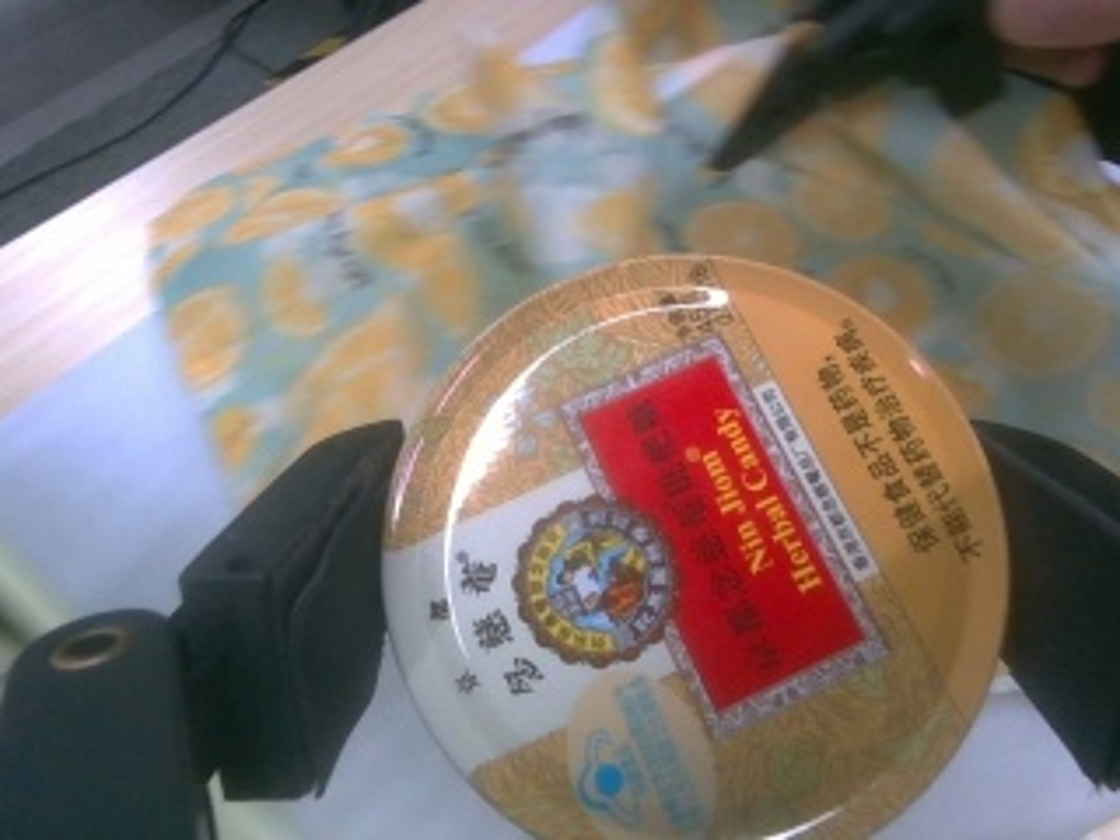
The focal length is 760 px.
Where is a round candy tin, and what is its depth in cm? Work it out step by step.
Location: (694, 547)
Endpoints: (386, 546), (1006, 546)
Apparent span = 1006 - 386 = 620 px
Real span: about 6.1 cm
Depth = focal length * real span / apparent span = 760 * 6.1 / 620 = 7.5 cm
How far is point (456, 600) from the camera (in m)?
0.075
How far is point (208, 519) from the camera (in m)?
0.254
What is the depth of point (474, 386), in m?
0.081
